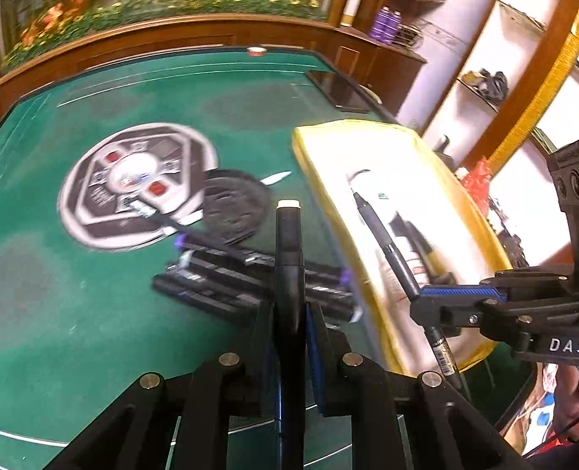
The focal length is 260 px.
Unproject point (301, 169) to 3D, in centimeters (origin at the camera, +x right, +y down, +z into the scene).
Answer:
(1.4, -7.7, 29.8)

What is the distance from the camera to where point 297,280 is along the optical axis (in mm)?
118

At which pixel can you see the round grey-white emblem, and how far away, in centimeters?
(134, 186), 23.8 centimeters

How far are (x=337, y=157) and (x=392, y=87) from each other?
4.731 feet

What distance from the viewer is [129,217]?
21.8 centimetres

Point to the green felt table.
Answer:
(58,279)

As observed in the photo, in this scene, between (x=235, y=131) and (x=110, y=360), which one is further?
(x=235, y=131)

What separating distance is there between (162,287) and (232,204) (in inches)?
3.53

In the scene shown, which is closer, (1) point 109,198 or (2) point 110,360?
(2) point 110,360

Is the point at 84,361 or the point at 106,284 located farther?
the point at 106,284

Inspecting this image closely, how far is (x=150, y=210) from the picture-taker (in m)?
0.226

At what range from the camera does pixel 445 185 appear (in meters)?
0.299

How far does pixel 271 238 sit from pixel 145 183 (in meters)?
0.148

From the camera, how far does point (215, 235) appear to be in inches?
7.87

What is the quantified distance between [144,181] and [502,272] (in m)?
0.337

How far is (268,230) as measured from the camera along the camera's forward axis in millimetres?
242

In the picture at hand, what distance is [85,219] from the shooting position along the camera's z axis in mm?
205

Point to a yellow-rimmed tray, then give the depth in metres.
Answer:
(379, 136), 0.321 metres

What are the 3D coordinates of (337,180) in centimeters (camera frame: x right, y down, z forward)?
(5.2, -5.9, 27.2)

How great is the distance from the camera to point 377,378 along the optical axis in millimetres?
66
